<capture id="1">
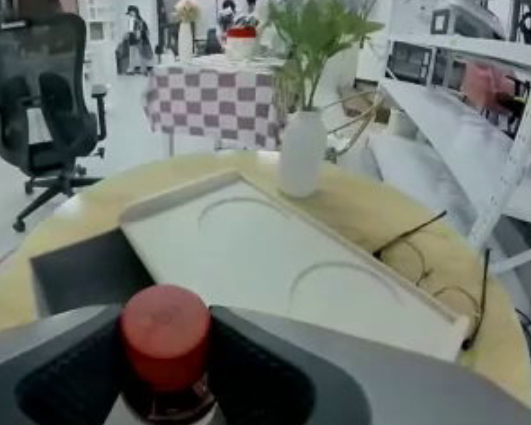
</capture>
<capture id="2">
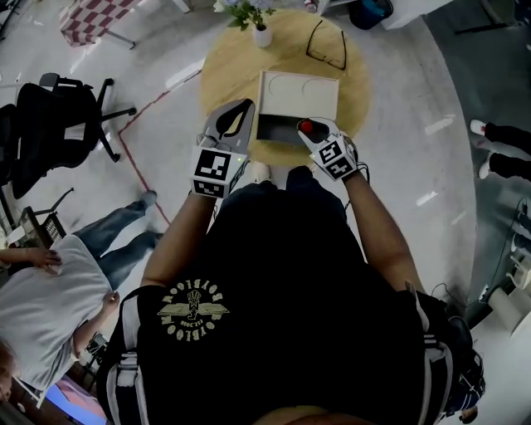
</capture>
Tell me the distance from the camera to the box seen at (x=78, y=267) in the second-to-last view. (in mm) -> The camera's distance to the box seen at (x=78, y=267) in the second-to-last view comes out to 196 millimeters.
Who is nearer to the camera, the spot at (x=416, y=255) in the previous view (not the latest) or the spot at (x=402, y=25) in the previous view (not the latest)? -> Looking at the spot at (x=416, y=255) in the previous view (not the latest) and the spot at (x=402, y=25) in the previous view (not the latest), the camera sits closer to the spot at (x=416, y=255) in the previous view (not the latest).
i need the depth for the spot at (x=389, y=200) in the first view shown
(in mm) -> The camera is separated from the spot at (x=389, y=200) in the first view shown by 437 millimeters.
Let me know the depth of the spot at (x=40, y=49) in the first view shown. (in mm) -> The range from the camera to the spot at (x=40, y=49) in the first view shown is 658 millimeters.
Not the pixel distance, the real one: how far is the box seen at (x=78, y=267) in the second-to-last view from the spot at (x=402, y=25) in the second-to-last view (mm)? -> Measured point to point, the box seen at (x=78, y=267) in the second-to-last view and the spot at (x=402, y=25) in the second-to-last view are 5602 millimeters apart.
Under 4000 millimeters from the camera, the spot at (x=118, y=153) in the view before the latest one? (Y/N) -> Y
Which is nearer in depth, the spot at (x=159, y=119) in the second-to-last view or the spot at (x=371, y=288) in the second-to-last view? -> Checking the spot at (x=159, y=119) in the second-to-last view against the spot at (x=371, y=288) in the second-to-last view, the one with less depth is the spot at (x=371, y=288) in the second-to-last view.
